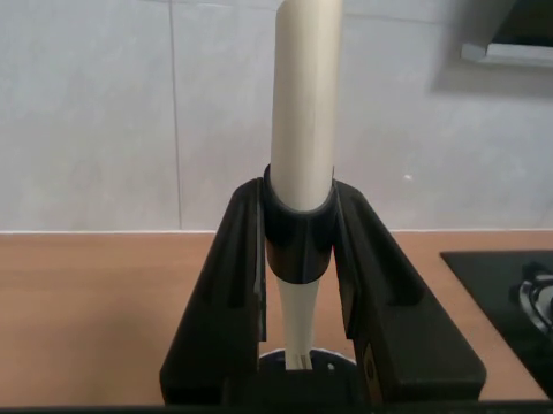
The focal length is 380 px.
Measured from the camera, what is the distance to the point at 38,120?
0.588m

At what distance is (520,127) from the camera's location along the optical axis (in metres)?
0.733

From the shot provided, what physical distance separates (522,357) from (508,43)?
1.543 ft

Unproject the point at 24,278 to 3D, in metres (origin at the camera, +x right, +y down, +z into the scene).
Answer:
(-0.385, 0.110, 0.561)

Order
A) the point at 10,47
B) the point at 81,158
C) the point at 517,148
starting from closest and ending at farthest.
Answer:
the point at 10,47
the point at 81,158
the point at 517,148

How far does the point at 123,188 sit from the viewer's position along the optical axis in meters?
0.679

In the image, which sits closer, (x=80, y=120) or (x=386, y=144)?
(x=80, y=120)

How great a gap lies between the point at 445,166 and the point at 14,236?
808 millimetres

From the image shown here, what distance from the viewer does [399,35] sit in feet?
1.962

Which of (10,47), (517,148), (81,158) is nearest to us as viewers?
(10,47)

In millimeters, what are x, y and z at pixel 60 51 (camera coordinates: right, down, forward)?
(-315, -227, 539)

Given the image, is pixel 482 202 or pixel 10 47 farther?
pixel 482 202

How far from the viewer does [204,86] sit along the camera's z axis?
0.598 metres

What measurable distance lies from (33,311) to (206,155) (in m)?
0.355

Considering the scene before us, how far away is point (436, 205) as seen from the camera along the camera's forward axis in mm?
812

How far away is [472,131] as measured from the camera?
0.720 m

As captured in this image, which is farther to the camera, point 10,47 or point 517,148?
point 517,148

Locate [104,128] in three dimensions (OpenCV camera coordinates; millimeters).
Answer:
(-284, -130, 611)

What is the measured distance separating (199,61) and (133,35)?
0.100 m

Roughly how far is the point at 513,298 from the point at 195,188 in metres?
0.611

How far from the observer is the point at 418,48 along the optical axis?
616 millimetres

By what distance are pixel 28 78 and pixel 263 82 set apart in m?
0.353

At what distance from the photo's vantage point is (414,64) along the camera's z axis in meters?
0.629
